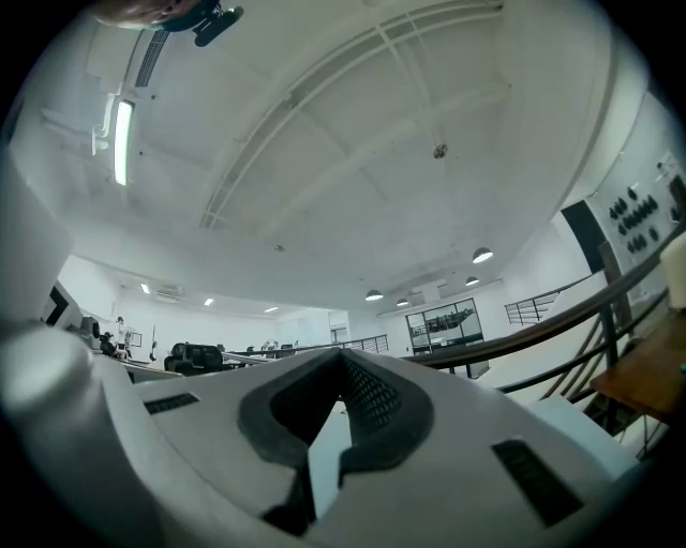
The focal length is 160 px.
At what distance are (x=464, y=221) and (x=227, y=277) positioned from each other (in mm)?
5685

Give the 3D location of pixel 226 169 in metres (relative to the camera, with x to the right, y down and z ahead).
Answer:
(-1.655, -1.446, 1.763)

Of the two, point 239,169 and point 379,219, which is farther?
point 379,219

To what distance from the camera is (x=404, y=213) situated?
327.2cm

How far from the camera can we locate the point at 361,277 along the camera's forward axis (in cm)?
569.2

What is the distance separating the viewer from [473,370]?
17.614 feet

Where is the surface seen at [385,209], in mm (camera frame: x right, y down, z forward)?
(851, -1292, 3158)

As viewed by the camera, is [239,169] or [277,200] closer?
[239,169]

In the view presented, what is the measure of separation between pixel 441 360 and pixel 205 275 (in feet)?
12.944

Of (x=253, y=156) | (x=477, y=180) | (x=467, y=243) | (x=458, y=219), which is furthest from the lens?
(x=467, y=243)

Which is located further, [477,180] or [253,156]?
[477,180]

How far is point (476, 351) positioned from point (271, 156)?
296.6 centimetres

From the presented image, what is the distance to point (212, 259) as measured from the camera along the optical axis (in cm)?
289.2

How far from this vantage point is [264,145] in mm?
1633

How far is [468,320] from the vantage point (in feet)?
19.026

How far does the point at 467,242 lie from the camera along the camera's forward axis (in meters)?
4.102

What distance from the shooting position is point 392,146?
6.584ft

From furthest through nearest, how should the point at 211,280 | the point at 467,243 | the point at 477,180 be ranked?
1. the point at 467,243
2. the point at 211,280
3. the point at 477,180

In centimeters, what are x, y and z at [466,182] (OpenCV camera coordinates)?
(237.9, -173.6, 245.7)

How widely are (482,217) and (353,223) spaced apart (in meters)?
3.295

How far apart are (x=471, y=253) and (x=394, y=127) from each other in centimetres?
472.2

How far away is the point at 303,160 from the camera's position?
83.56 inches

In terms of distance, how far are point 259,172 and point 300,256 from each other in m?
2.536
